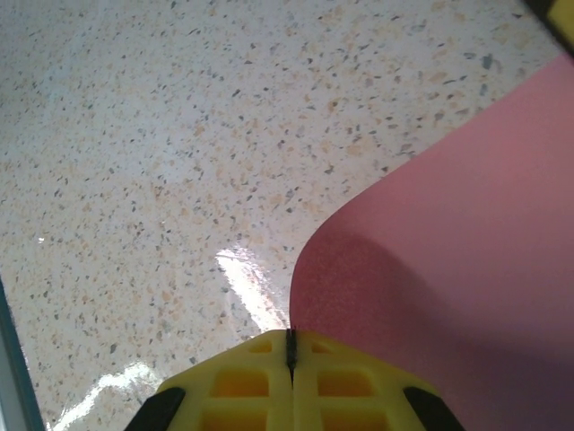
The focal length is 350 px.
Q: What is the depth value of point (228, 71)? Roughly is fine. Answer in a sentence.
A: The camera sees point (228, 71) at a depth of 16 centimetres.
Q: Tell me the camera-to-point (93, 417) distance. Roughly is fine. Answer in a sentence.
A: In camera coordinates, point (93, 417) has a depth of 17 centimetres.
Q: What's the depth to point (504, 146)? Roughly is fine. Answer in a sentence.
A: From the lens, point (504, 146) is about 10 centimetres away.
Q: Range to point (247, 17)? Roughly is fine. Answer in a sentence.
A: The z-distance from the camera to point (247, 17) is 16 centimetres.
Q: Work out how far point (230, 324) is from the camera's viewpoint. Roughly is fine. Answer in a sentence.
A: The camera is separated from point (230, 324) by 14 centimetres.
